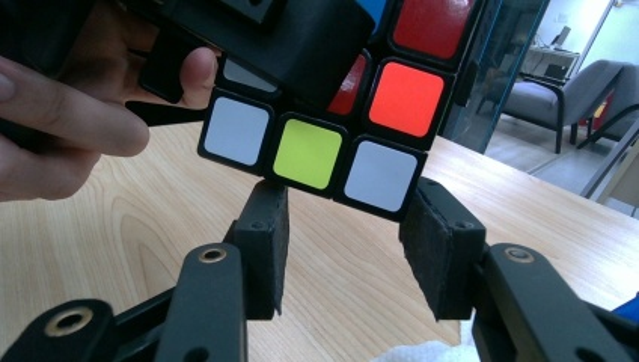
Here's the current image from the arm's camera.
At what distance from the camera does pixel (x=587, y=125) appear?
Roughly 3140 millimeters.
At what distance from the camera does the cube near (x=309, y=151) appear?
Roughly 95 millimeters.
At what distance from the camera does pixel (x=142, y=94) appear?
Roughly 149 millimeters.
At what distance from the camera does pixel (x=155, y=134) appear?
Roughly 387 millimeters.
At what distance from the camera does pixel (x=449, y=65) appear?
Roughly 85 millimeters.
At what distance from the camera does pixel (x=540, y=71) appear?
Roughly 3748 millimeters.
